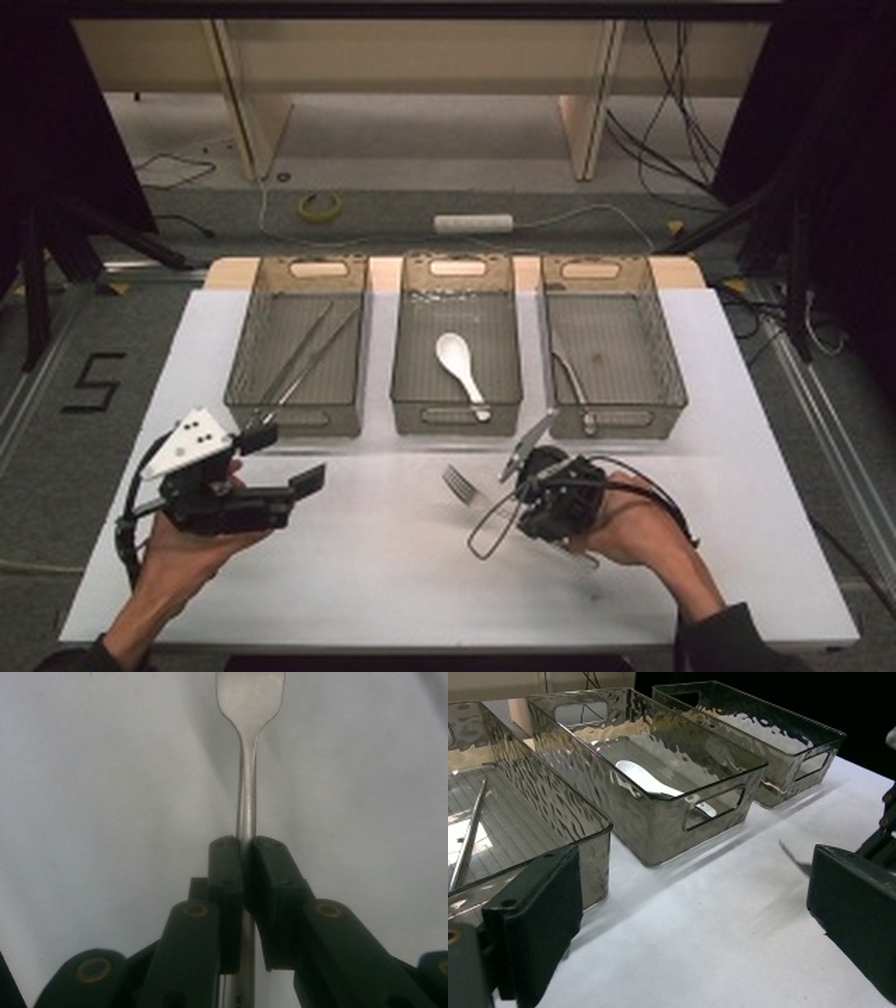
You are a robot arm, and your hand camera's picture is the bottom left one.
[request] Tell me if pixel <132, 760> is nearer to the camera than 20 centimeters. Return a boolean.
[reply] True
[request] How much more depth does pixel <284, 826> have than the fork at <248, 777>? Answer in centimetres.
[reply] 3.8
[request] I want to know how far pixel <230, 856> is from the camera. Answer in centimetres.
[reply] 8.9
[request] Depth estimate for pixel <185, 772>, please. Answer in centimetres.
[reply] 13.6
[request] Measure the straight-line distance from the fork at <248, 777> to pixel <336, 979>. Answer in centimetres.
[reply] 6.3
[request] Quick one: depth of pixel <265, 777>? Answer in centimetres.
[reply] 13.5
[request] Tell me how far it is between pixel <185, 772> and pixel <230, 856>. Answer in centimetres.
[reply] 6.1
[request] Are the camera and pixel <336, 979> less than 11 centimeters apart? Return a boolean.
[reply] True
